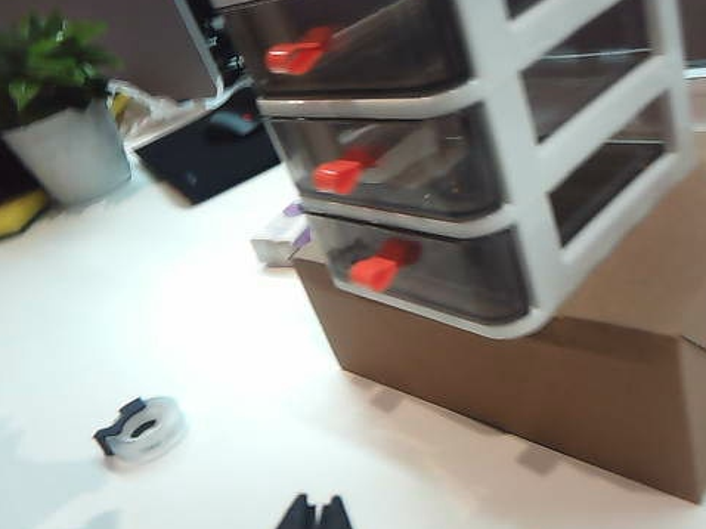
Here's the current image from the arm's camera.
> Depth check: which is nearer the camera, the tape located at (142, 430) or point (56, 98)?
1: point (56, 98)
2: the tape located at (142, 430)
2: the tape located at (142, 430)
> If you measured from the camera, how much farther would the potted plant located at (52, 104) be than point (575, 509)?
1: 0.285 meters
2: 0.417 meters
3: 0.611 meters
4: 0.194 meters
3: 0.611 meters
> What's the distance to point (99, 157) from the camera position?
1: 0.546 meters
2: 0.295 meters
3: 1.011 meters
3: 1.011 meters
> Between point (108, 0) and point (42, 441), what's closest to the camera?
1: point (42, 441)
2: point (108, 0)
1: point (42, 441)
